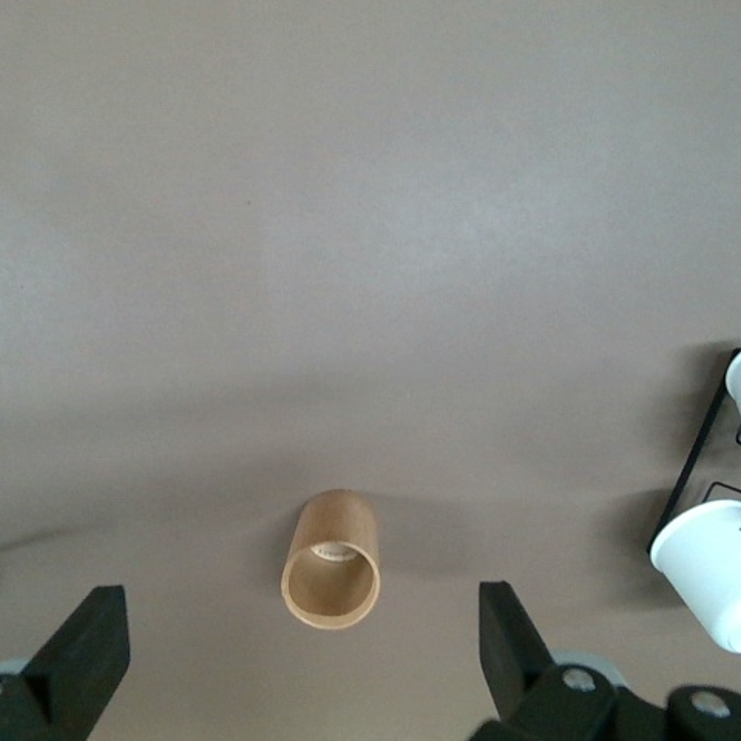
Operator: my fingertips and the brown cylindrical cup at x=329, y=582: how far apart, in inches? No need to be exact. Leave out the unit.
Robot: 16
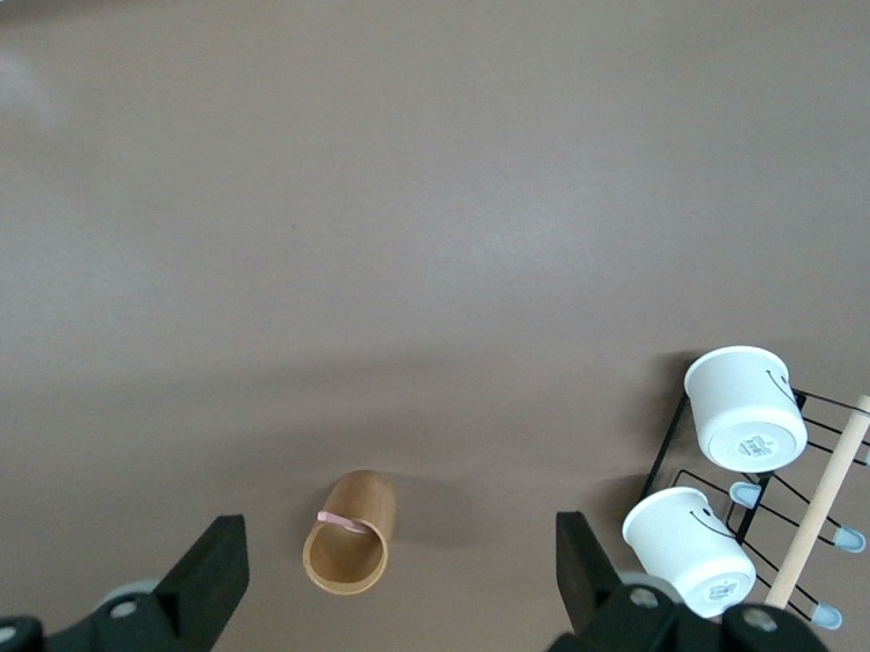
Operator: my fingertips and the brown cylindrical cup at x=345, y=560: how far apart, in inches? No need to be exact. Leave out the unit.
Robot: 17
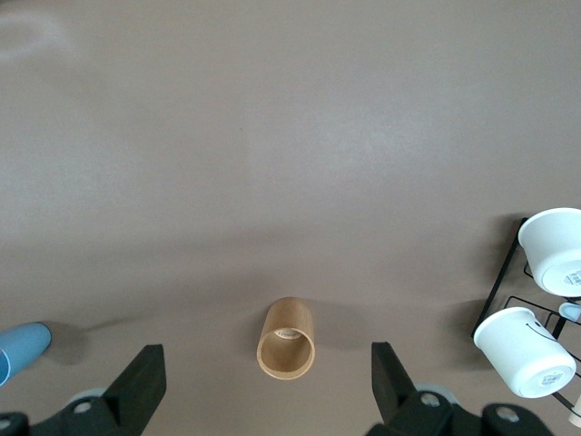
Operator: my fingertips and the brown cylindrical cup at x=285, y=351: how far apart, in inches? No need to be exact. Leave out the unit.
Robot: 17
